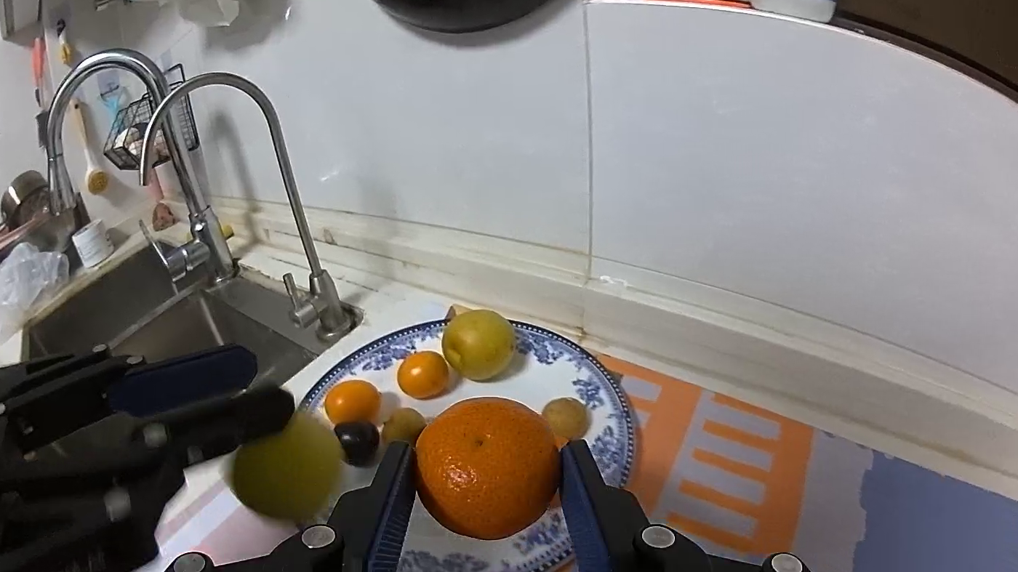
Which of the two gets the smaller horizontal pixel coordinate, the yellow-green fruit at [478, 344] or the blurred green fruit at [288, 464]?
the blurred green fruit

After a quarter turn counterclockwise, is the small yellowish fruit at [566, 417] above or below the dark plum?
above

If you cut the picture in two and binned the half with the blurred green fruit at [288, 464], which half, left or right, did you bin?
left

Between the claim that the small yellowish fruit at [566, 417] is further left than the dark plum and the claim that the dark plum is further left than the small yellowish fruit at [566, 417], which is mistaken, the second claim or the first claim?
the first claim

